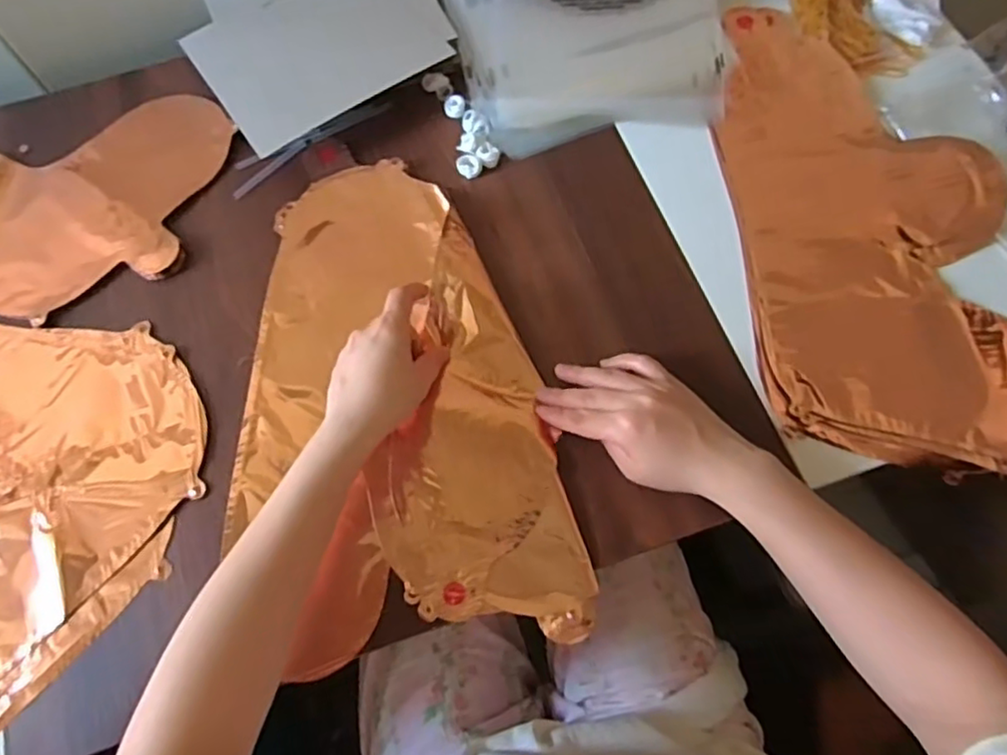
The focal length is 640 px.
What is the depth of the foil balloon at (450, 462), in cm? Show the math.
Opposite edges: (353, 168), (353, 659)
Actual size ≈ 37.5 cm
Size in the image = 659 − 168 = 491 px
Depth = focal length × actual size / size in the image = 640 × 37.5 / 491 = 48.9 cm
